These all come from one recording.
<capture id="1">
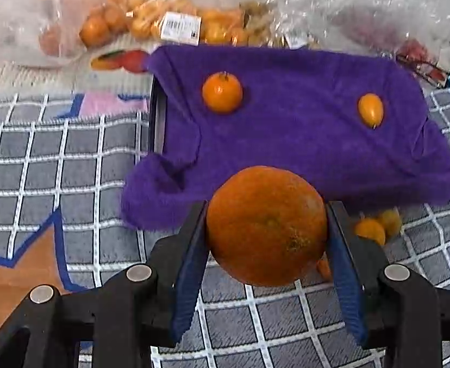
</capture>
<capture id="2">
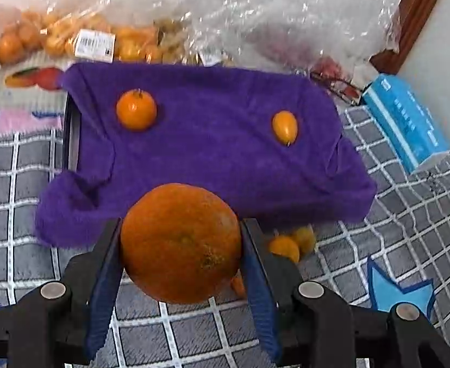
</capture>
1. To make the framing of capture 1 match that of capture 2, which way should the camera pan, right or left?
right
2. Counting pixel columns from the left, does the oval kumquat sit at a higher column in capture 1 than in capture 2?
yes
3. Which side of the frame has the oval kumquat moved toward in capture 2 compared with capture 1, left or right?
left
